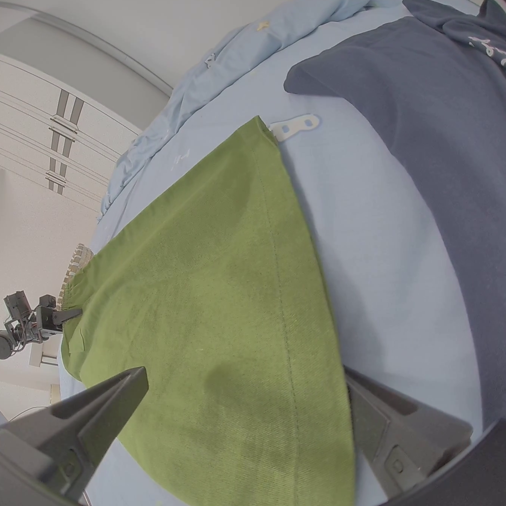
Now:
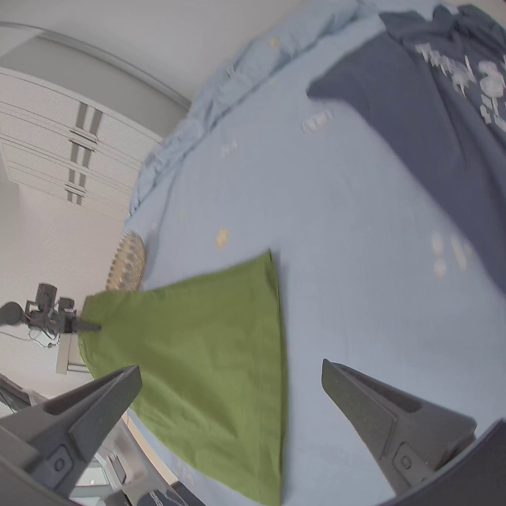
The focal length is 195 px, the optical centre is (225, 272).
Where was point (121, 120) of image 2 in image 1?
[102, 111]
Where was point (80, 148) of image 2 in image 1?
[61, 137]
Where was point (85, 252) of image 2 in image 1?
[64, 243]
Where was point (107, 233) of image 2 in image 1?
[87, 225]
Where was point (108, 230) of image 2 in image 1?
[89, 223]
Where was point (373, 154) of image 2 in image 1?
[390, 225]
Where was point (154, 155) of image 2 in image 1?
[127, 153]
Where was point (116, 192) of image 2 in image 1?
[96, 184]
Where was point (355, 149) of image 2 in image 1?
[351, 201]
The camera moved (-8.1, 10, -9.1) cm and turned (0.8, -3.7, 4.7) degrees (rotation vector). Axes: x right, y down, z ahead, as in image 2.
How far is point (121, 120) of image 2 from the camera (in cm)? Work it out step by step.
Match in image 1: (102, 111)
Lens distortion: too large to triangulate
Depth by eye ≈ 101.6 cm
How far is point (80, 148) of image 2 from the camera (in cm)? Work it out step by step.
Match in image 1: (61, 137)
Lens distortion: too large to triangulate
Depth by eye ≈ 120.2 cm
